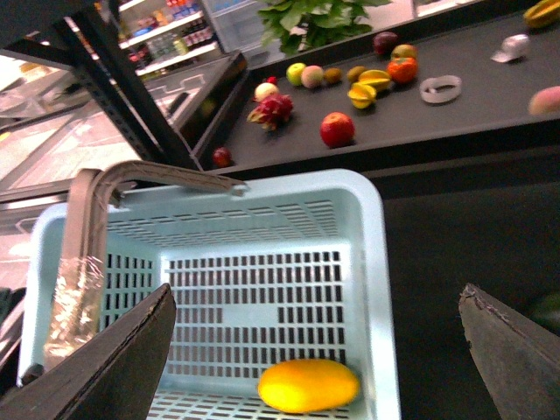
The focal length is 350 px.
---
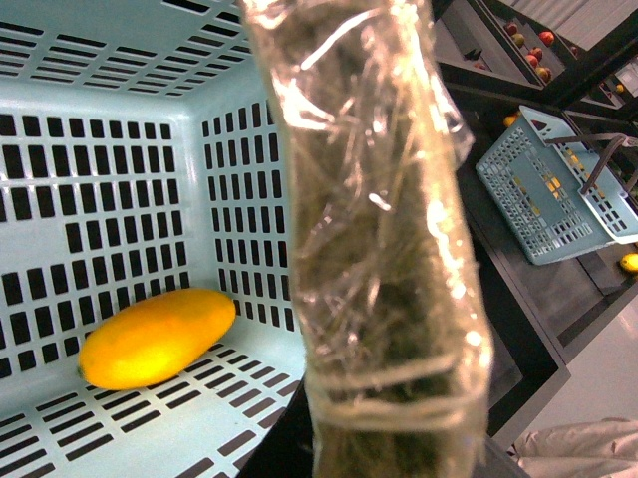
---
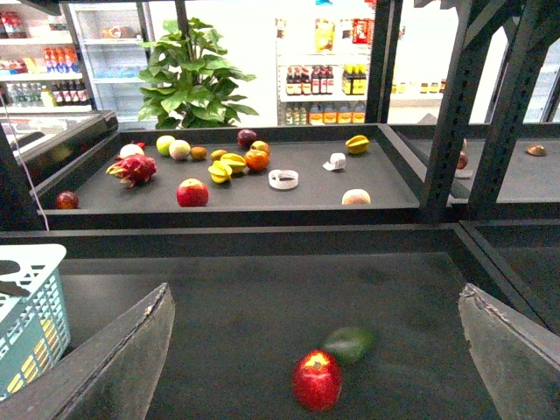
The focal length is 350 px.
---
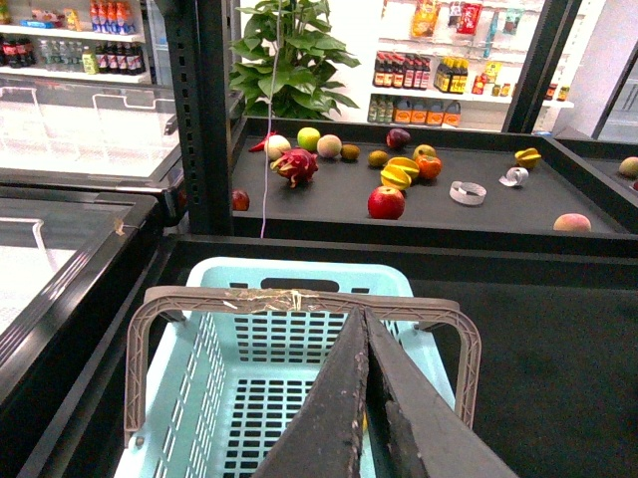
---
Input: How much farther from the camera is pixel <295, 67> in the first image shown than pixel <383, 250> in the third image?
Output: 0.572 metres
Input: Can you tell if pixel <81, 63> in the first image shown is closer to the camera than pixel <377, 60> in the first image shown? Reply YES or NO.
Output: YES
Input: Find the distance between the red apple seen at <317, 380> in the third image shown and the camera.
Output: 0.492 metres
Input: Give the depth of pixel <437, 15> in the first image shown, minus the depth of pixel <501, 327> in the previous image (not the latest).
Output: 1.126 metres
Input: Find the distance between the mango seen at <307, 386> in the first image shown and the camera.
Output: 0.392 metres
